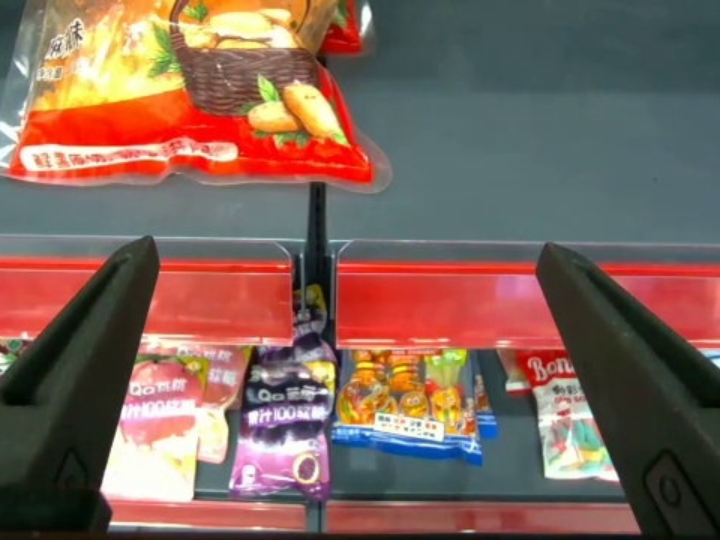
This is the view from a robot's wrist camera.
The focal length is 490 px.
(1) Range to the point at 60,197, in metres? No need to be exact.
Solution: approximately 0.20 m
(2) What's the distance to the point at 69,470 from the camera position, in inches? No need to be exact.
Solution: approximately 3 in
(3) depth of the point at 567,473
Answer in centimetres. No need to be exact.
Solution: approximately 50 cm
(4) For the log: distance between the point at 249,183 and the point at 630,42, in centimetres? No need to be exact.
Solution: approximately 25 cm
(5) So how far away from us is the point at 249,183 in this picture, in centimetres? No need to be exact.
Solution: approximately 21 cm
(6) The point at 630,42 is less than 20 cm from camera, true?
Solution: no
